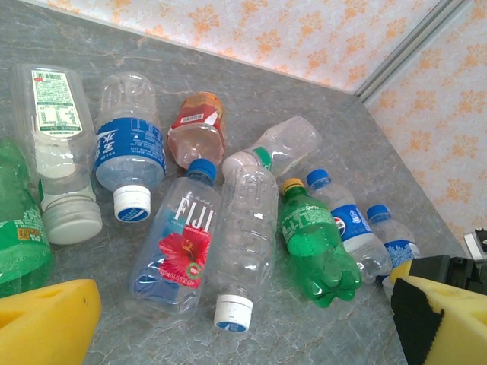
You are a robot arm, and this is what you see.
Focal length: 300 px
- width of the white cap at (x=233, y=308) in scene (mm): 29
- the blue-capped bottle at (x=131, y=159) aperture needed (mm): 56
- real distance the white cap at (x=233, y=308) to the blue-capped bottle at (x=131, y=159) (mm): 151
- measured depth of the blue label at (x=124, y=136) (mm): 263
